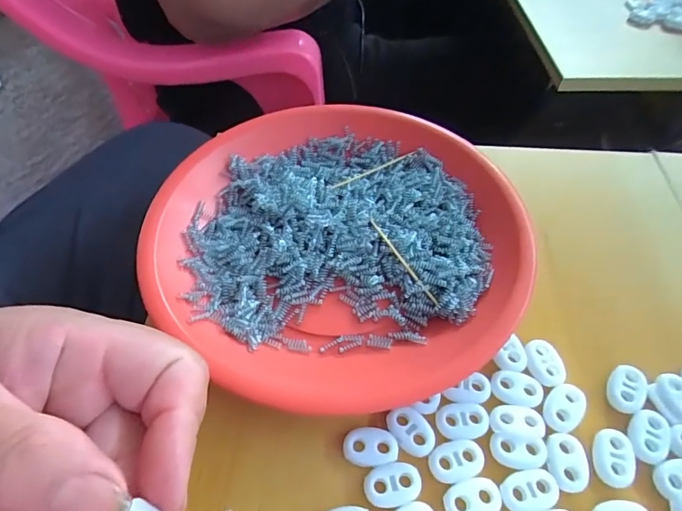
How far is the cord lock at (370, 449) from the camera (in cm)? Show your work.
Endpoints: (342, 447), (398, 447)
Actual size ≈ 2.3 cm
Size in pixels = 398 - 342 = 56 px
Focal length ≈ 450 px
Distance = focal length * actual size / size in pixels = 450 * 2.3 / 56 = 18.5 cm
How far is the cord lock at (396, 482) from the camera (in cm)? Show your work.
Endpoints: (363, 485), (421, 485)
Actual size ≈ 2.3 cm
Size in pixels = 421 - 363 = 58 px
Distance = focal length * actual size / size in pixels = 450 * 2.3 / 58 = 17.8 cm
